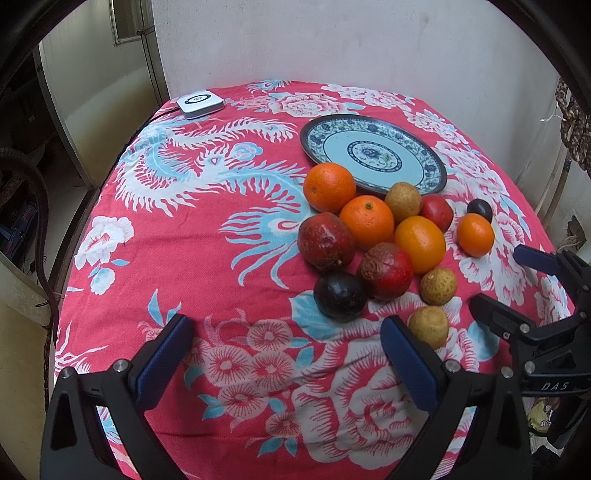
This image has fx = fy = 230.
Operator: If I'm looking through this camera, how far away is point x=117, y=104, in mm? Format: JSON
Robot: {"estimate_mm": 1016}
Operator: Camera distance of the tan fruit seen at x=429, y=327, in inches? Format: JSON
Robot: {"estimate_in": 3.6}
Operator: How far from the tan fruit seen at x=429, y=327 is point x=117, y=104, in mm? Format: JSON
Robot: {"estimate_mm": 1925}
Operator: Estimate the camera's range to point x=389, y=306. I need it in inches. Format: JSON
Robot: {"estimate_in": 4.5}
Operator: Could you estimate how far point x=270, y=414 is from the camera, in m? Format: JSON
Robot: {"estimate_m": 0.086}
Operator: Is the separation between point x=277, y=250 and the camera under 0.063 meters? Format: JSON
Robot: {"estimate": false}
